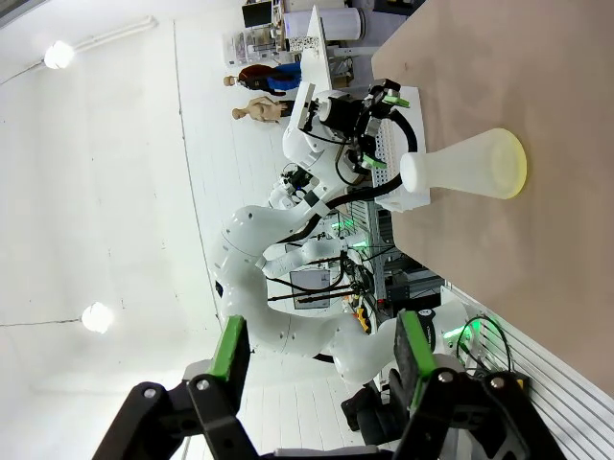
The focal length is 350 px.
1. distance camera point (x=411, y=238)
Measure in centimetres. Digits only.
92.5
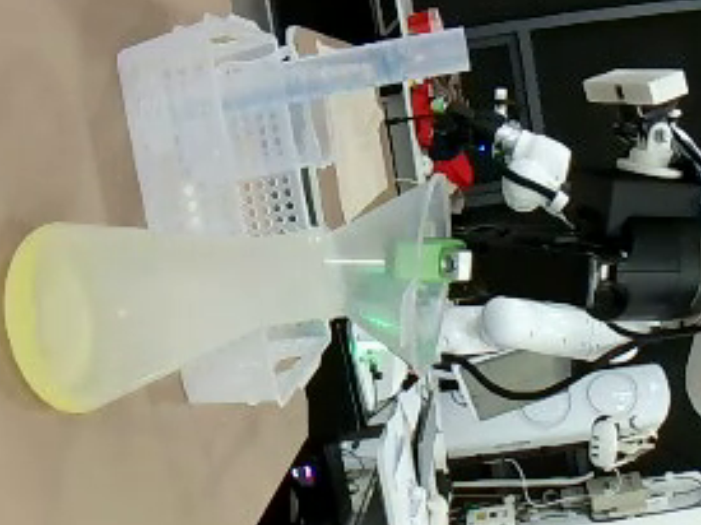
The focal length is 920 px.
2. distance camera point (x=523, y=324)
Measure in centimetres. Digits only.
195.7
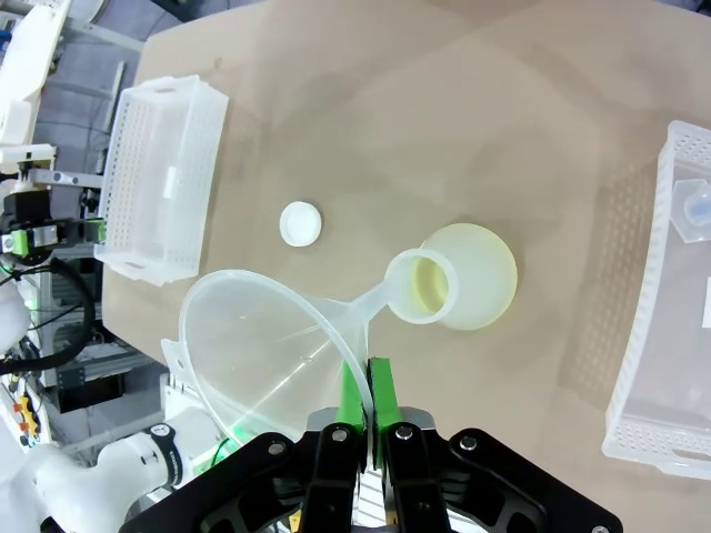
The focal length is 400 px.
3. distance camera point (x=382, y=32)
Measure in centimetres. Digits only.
42.3
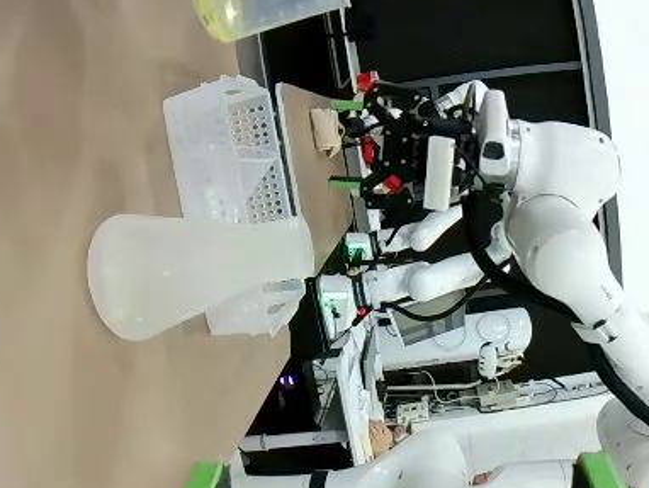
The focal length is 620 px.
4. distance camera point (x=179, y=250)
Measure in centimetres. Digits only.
44.6
